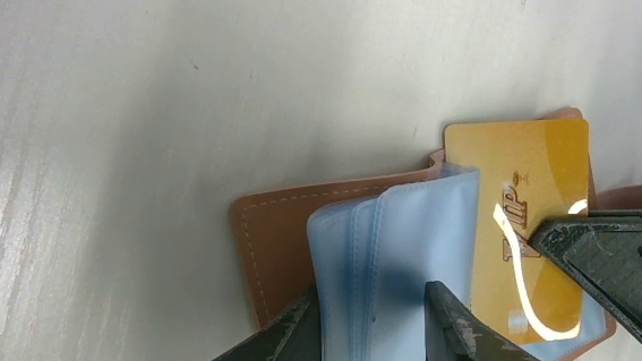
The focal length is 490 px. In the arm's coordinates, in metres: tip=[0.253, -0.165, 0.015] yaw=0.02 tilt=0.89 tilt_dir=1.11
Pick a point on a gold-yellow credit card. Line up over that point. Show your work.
Gold-yellow credit card: pixel (528, 154)
Going straight down, the gripper lands at: (375, 293)
Offset right in the picture ≈ 0.065 m
Offset up in the picture ≈ 0.043 m
Picture right, in the arm's axes = (cos(yaw), sin(yaw)) = (cos(0.02), sin(0.02)) = (1.000, 0.020)
Picture up, in the arm's axes = (-sin(yaw), cos(yaw)) = (-0.020, 1.000)
Move = offset right × picture right + offset up × picture up = 0.065 × (1.000, 0.020) + 0.043 × (-0.020, 1.000) = (0.064, 0.044) m
New position = tip + move = (0.253, -0.165) + (0.064, 0.044) = (0.317, -0.121) m
Distance to move = √(0.064² + 0.044²) = 0.078 m
Lined up already (within 0.02 m)? 0.078 ≥ 0.02, so no
